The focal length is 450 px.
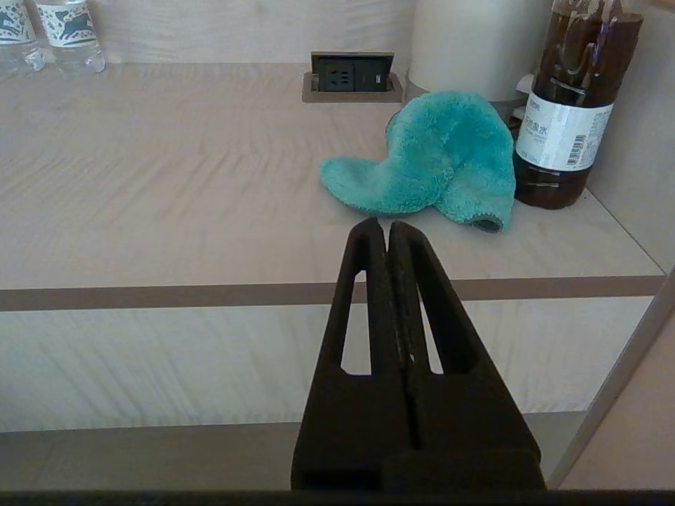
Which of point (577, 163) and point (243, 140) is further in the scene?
point (243, 140)

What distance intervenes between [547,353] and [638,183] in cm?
15.2

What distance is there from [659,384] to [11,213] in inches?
21.76

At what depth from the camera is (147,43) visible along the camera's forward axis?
697mm

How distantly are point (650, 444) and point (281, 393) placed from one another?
0.315 meters

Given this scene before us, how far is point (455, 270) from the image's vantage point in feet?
1.047

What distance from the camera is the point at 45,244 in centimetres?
35.2

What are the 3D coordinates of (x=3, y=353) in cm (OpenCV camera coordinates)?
(-24.6, 7.4, 33.8)

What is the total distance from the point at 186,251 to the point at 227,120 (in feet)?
0.821

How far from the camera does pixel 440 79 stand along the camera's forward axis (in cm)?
46.0

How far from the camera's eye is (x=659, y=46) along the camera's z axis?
0.308m

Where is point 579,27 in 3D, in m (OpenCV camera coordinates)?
(0.164, -0.153, 0.296)

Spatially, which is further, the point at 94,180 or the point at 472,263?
the point at 94,180

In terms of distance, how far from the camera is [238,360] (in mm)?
355

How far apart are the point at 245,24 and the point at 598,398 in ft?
2.215

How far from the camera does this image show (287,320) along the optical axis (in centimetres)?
33.0

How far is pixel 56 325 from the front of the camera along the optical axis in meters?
0.323

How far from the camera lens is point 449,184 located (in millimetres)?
372

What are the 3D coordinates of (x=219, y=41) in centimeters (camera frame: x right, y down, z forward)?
(-18.1, -32.6, 69.8)

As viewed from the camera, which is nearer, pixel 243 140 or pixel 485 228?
pixel 485 228

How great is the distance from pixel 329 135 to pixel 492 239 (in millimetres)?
243
